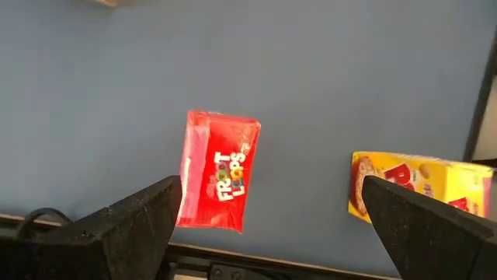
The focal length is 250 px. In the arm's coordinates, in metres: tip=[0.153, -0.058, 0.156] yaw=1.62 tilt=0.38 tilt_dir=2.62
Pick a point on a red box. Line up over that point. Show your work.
Red box: pixel (218, 171)
Where the gripper would land: (251, 171)
Offset right in the picture ≈ -0.020 m
Offset up in the picture ≈ 0.001 m
Picture right, in the arm's axes = (cos(yaw), sin(yaw)) = (cos(1.62), sin(1.62)) = (-0.049, 0.999)
Picture up, in the arm's axes = (-sin(yaw), cos(yaw)) = (-0.999, -0.049)
Move = offset right * picture right + offset up * picture up = -0.020 * (-0.049, 0.999) + 0.001 * (-0.999, -0.049) = (0.000, -0.020) m
Goal = tip + move = (0.153, -0.058) + (0.000, -0.020) = (0.153, -0.078) m
Distance to move = sqrt(0.000^2 + (-0.020)^2) = 0.02000 m
Lined up before moving (within 0.02 m)? 0.02000 >= 0.02, so no
